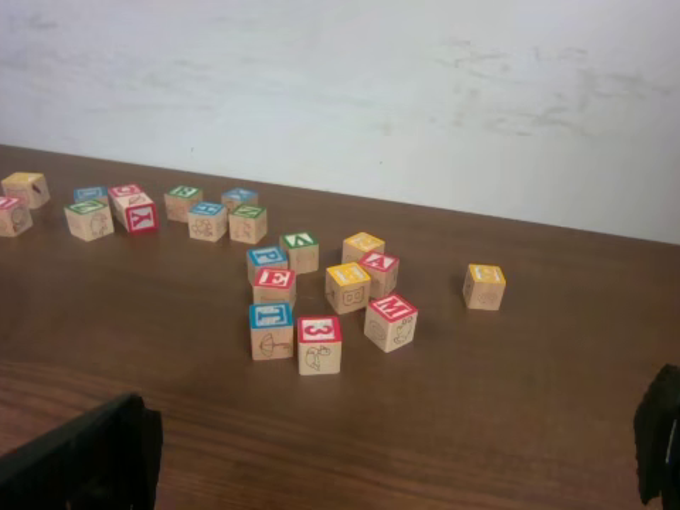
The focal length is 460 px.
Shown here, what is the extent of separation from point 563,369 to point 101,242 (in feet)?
1.490

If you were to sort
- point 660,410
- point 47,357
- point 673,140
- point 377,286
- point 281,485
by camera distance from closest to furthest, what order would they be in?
point 660,410 → point 281,485 → point 47,357 → point 377,286 → point 673,140

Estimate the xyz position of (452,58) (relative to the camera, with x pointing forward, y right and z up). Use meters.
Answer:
(0.527, 0.132, 0.230)

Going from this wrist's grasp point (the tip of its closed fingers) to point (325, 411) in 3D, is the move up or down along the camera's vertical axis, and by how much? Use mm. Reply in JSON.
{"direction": "down", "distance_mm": 70}

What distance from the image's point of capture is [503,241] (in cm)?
54.6

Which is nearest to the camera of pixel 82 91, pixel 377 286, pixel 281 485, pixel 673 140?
pixel 281 485

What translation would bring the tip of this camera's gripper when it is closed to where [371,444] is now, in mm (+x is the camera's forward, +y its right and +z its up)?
(193, 13, -84)

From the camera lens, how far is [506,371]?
13.74 inches

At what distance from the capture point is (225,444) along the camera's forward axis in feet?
0.936

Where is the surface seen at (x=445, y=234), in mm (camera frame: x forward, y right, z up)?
(552, 129, 25)

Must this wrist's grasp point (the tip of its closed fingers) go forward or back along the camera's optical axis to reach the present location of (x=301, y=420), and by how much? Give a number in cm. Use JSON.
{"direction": "forward", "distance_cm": 20.8}

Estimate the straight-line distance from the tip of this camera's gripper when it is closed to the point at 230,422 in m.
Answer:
0.230

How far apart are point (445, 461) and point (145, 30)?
60.1 centimetres

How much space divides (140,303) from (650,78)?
578 mm

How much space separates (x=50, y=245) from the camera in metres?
0.476

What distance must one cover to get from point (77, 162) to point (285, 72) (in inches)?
13.14

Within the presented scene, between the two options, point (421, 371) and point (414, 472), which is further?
point (421, 371)

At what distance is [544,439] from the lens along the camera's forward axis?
0.295 m

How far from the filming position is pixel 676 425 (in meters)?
0.077

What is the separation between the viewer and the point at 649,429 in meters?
0.084

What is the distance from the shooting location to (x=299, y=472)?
270mm

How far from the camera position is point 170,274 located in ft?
1.457

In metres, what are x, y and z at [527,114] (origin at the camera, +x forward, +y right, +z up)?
(0.536, 0.226, 0.170)

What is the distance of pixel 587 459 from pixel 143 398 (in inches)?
11.50

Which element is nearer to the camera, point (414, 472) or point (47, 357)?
point (414, 472)

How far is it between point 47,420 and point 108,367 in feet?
0.163

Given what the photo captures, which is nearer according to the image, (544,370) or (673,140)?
(544,370)
